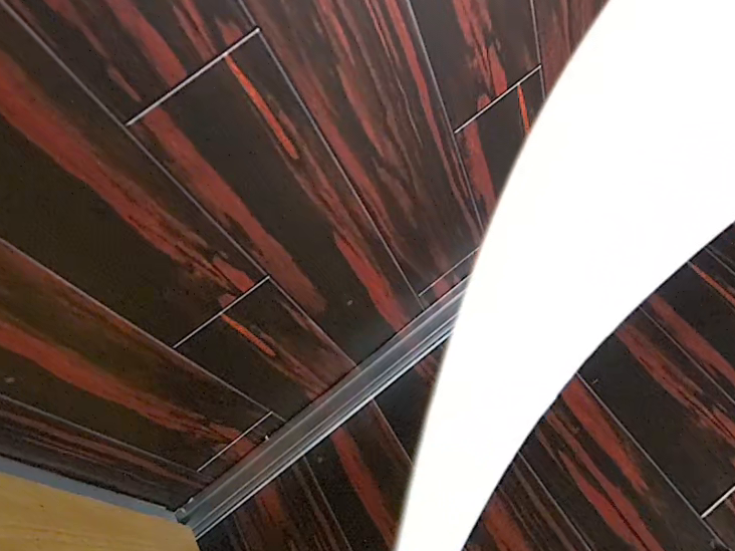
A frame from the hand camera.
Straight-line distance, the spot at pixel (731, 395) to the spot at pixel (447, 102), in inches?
18 in.
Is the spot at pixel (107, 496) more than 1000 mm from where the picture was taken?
No.
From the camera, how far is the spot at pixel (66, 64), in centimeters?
41 cm.
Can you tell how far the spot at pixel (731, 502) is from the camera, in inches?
28 in.
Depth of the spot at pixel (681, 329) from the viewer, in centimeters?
78 cm.
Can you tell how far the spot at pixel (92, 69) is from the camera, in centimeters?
42 cm.
